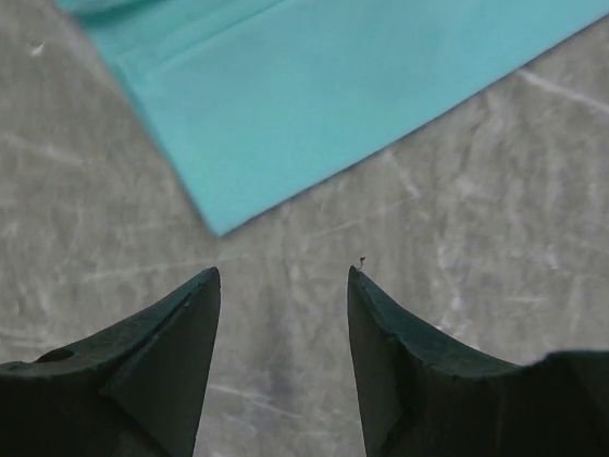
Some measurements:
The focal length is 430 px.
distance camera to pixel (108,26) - 7.8 inches
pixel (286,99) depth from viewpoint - 8.7 inches
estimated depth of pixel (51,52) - 7.8 inches
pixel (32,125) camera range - 8.0 inches
